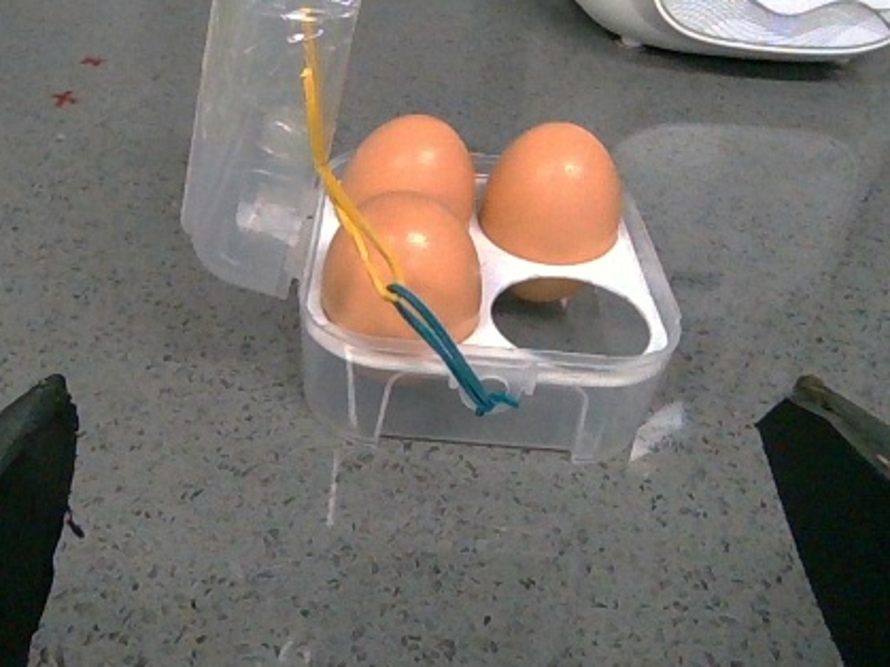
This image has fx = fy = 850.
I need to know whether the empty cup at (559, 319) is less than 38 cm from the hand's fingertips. Yes
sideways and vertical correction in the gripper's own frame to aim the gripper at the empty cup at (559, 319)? Right by 5.8 cm, then down by 8.6 cm
